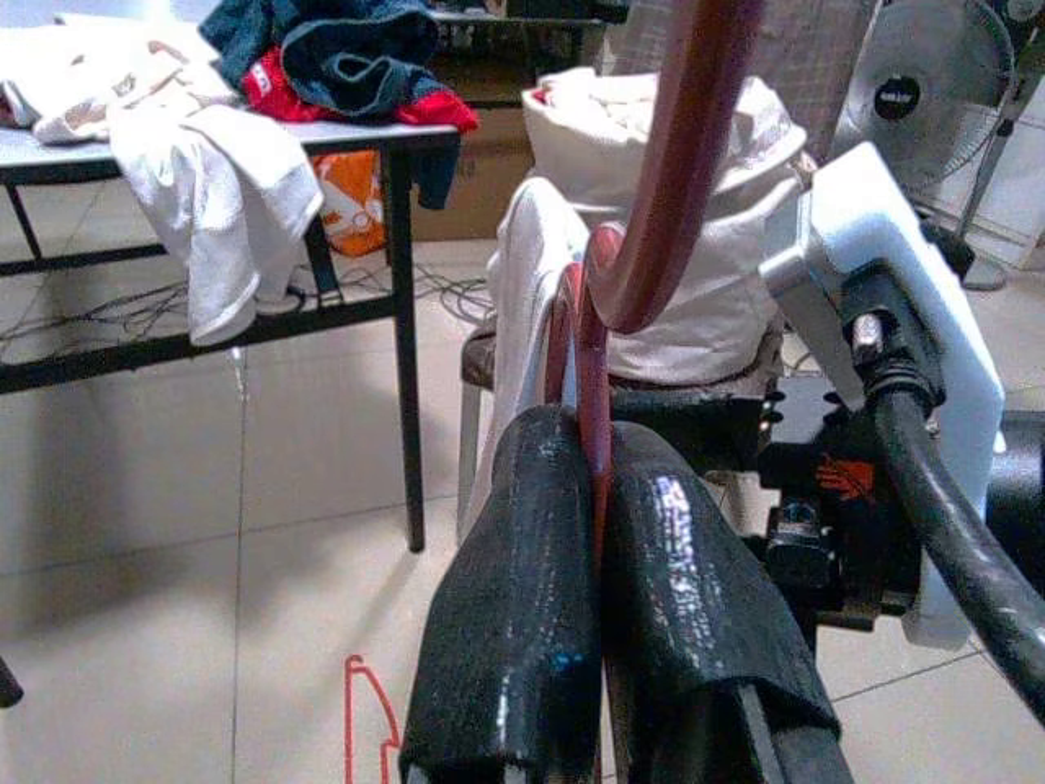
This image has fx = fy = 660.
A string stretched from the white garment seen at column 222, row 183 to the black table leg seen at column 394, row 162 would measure 8 inches.
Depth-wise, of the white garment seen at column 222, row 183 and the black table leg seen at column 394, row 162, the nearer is the white garment.
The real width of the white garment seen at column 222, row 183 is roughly 6 inches.
